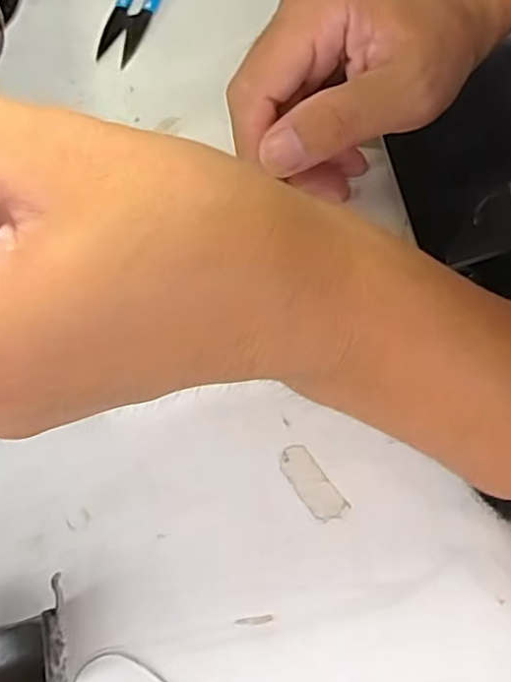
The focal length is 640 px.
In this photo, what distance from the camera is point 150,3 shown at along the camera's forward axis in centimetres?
32.6

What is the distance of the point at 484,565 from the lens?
0.735ft

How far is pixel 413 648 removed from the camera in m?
0.218

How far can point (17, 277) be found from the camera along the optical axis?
13.1 cm

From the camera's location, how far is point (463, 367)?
156mm

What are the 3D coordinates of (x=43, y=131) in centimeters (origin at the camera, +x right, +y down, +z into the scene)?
(-4.7, -4.7, 14.2)

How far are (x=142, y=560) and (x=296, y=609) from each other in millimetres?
58

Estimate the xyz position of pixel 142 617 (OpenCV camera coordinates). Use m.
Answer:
(-0.039, 0.096, 0.224)

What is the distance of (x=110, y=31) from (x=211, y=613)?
279mm

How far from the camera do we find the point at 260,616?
0.222m

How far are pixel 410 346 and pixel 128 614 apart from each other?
0.144 m

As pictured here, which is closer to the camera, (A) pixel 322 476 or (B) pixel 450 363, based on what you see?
(B) pixel 450 363

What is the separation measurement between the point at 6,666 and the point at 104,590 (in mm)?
39

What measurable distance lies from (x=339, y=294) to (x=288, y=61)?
126 mm

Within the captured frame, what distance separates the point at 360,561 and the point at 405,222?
5.65 inches

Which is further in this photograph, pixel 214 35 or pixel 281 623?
pixel 214 35

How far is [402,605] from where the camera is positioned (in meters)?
0.220

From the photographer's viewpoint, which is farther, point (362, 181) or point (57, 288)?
point (362, 181)

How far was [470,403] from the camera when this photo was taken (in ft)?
0.524

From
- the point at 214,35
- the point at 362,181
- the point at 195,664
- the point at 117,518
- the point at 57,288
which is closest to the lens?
the point at 57,288

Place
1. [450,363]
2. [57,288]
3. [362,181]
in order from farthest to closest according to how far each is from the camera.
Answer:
[362,181]
[450,363]
[57,288]

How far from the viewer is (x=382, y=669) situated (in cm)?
21.8

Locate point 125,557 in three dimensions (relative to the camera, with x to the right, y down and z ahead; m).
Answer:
(-0.047, 0.078, 0.233)
